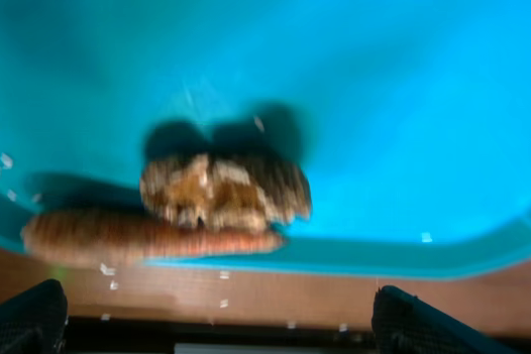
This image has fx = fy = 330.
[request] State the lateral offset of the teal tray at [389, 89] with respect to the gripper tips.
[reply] right: 63mm
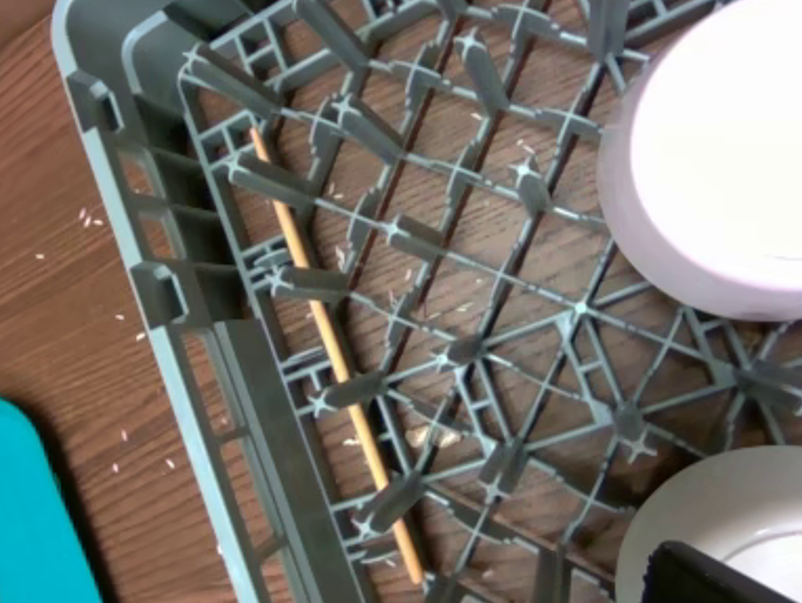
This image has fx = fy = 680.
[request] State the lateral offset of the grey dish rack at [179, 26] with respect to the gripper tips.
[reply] left: 72mm
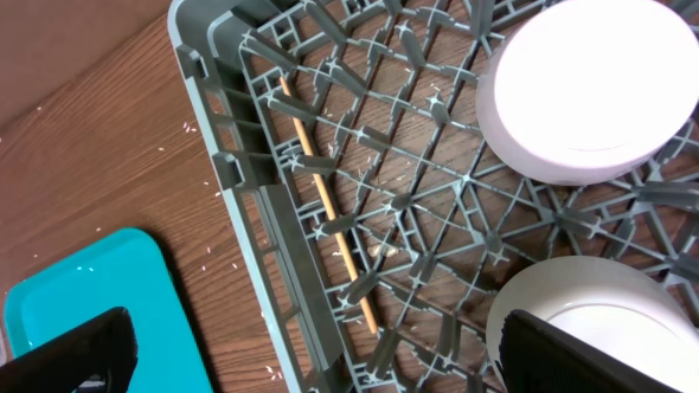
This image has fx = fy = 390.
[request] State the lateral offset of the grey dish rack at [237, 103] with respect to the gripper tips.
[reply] left: 74mm
